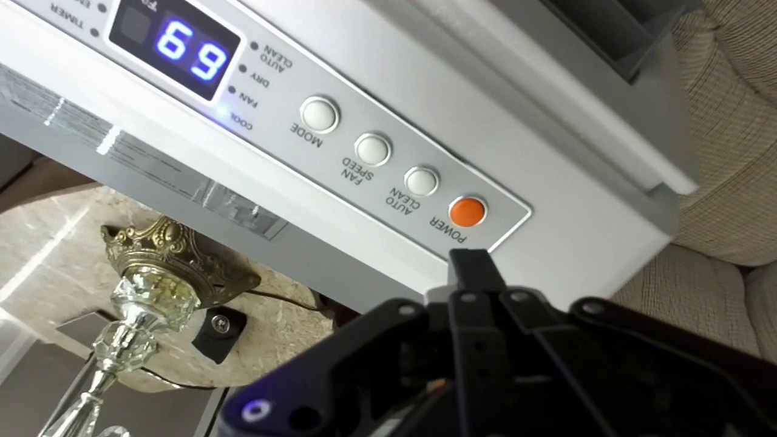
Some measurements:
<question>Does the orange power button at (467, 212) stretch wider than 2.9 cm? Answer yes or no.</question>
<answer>no</answer>
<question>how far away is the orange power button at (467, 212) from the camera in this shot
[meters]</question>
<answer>approximately 0.207 m</answer>
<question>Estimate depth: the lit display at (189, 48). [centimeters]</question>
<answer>approximately 17.1 cm</answer>
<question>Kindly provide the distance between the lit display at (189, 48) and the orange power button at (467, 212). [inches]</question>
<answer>approximately 5.3 in</answer>
